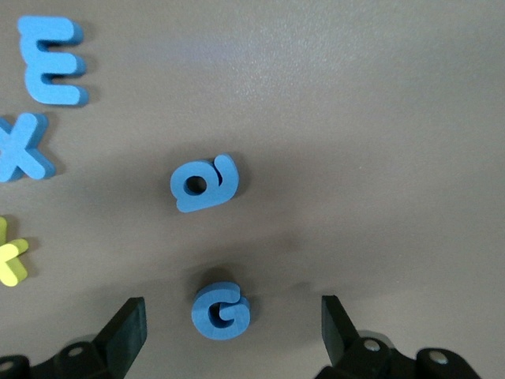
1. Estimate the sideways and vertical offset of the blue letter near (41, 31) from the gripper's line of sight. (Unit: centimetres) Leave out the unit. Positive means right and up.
-8.2, +13.2
